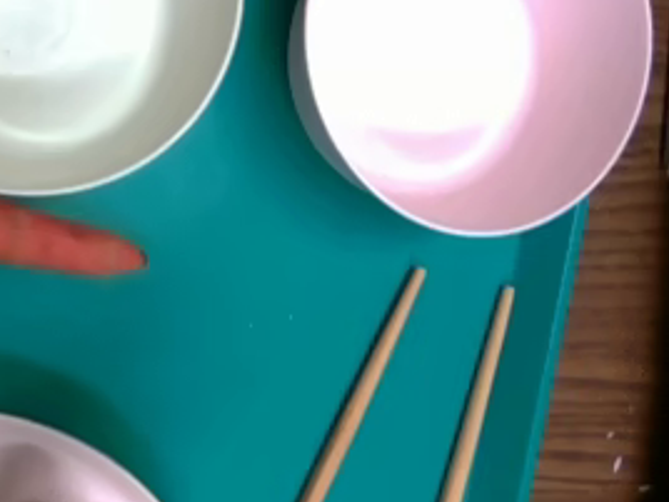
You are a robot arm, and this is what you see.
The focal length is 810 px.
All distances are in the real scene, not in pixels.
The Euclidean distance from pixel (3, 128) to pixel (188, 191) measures 65 mm.
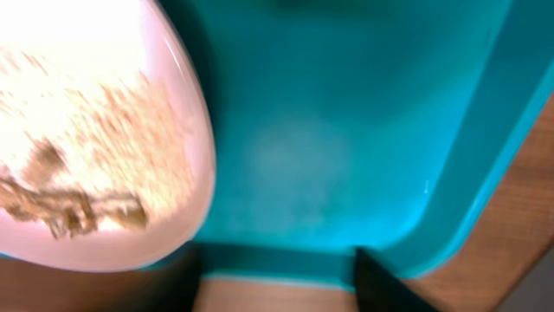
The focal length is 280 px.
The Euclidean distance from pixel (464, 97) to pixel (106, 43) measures 139 mm.
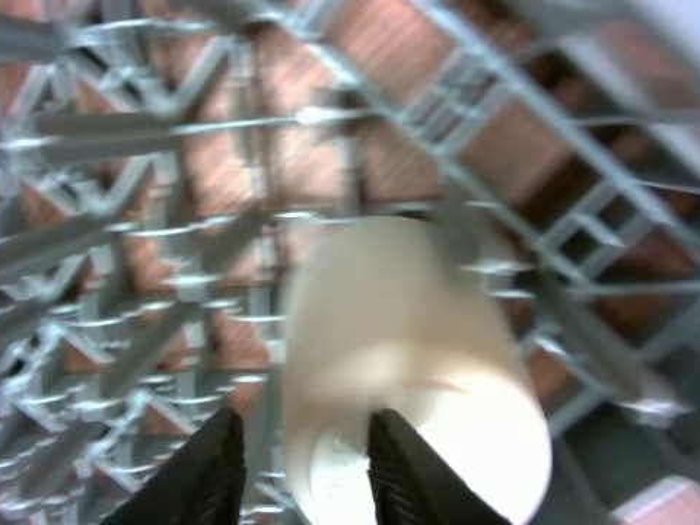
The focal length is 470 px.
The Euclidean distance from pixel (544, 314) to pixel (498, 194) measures 50 mm.
